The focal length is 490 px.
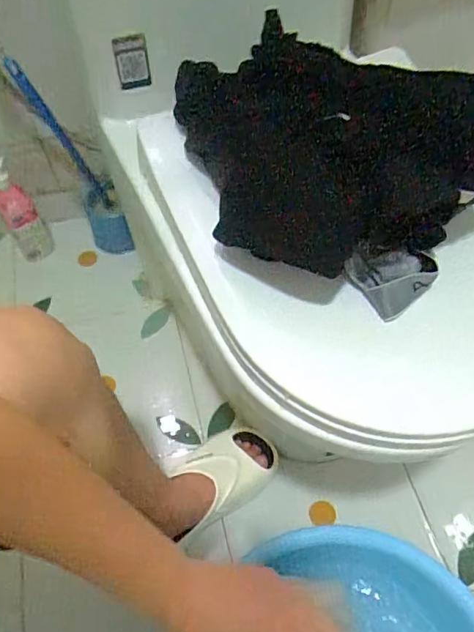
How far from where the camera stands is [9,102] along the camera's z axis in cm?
82.6

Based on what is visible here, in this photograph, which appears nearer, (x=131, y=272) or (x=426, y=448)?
(x=426, y=448)

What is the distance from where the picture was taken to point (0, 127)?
89.1 cm

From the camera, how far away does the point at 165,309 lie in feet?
3.155

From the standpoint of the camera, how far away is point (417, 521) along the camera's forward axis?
0.742m

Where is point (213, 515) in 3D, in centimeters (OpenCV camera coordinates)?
(-3.5, 29.6, 72.0)

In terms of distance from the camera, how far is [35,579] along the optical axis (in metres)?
0.682

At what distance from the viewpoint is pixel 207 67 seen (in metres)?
0.521

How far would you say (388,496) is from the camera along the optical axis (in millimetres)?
762

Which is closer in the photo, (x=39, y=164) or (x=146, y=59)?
(x=146, y=59)

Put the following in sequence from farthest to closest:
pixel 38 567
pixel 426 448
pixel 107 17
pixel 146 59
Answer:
pixel 107 17, pixel 38 567, pixel 146 59, pixel 426 448

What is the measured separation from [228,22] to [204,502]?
2.341 ft

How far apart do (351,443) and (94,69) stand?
2.150ft

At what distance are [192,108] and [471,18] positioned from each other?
0.410 meters

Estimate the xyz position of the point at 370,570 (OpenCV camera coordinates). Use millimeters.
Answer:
(168, 323, 614)

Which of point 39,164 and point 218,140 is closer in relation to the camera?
point 218,140

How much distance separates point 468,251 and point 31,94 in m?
0.691

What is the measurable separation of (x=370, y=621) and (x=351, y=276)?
463 millimetres

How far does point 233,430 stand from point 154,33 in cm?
63.5

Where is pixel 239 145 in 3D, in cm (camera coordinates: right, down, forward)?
(0.2, -16.9, 49.9)

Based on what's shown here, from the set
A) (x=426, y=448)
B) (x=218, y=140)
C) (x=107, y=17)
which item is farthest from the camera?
(x=107, y=17)

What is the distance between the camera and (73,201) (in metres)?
1.020

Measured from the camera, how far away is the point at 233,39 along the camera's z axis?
0.822 metres
